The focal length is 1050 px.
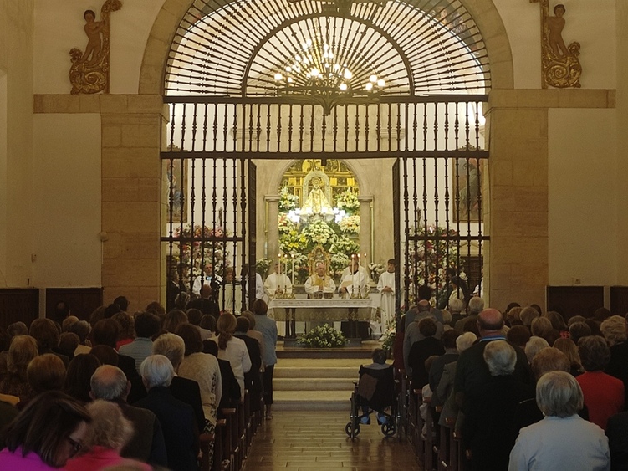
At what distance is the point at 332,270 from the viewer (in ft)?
66.0

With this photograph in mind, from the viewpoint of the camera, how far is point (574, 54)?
14293 millimetres

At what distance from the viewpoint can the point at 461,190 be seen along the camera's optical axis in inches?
892

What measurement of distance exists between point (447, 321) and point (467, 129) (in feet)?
14.3

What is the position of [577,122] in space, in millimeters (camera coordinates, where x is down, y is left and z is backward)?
(-1536, -3584, -14293)

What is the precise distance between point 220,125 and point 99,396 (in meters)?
16.7

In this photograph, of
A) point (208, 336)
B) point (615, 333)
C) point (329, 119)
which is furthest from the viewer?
point (329, 119)

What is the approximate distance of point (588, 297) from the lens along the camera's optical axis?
46.7ft

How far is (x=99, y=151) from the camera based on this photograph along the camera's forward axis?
566 inches

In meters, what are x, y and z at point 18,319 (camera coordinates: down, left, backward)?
(1.08, 3.78, -13.56)

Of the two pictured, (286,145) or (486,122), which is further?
(286,145)

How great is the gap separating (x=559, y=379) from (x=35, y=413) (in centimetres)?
242

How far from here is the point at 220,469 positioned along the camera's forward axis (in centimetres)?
770

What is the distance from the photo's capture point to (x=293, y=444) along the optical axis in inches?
407

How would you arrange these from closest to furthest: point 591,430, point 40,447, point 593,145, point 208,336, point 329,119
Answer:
point 40,447
point 591,430
point 208,336
point 593,145
point 329,119

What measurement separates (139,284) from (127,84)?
8.97 feet

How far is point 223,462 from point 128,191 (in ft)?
22.8

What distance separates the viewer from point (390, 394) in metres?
10.4

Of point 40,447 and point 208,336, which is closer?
point 40,447

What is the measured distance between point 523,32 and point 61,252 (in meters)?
6.97

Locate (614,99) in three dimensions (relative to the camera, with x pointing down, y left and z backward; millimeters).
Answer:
(-1855, -4085, -14285)

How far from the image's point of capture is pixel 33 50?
1428 cm

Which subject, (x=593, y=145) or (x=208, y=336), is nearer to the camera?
(x=208, y=336)
